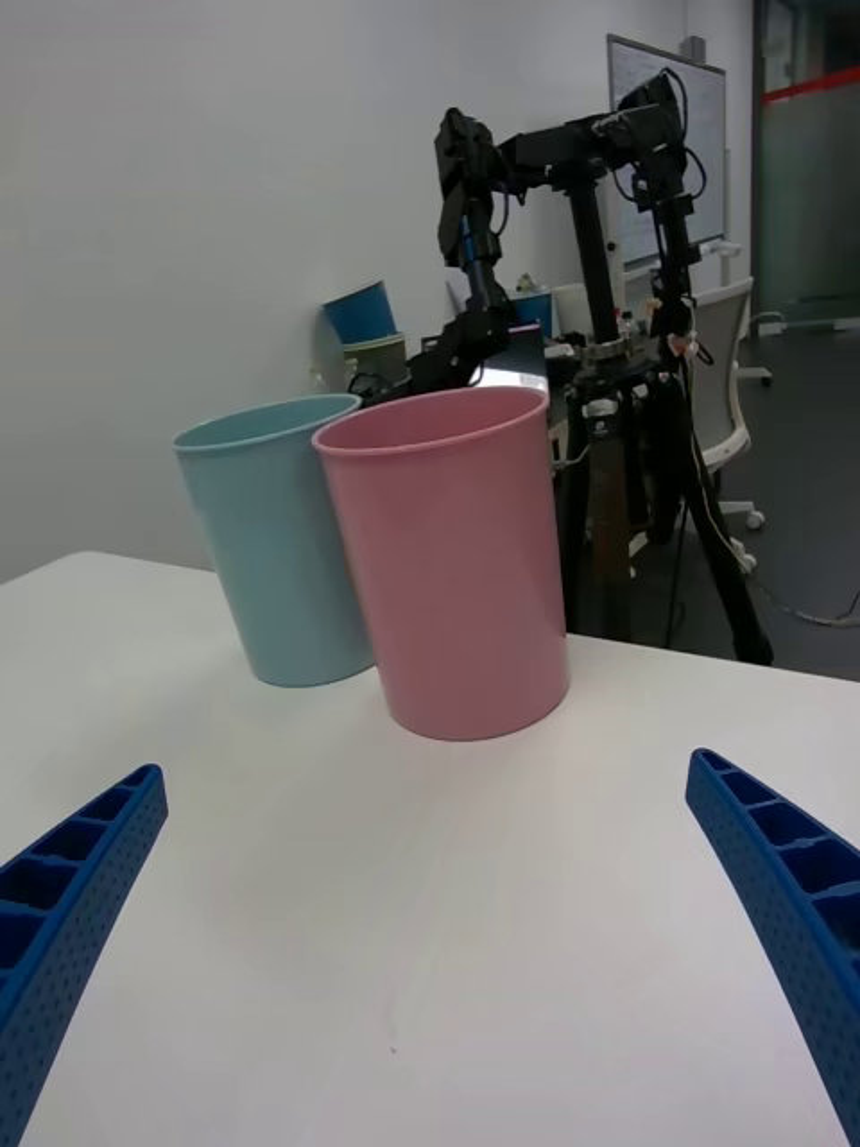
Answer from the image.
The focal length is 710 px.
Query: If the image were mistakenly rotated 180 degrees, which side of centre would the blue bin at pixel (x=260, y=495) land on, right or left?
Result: Right
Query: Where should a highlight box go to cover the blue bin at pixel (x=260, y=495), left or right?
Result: Left
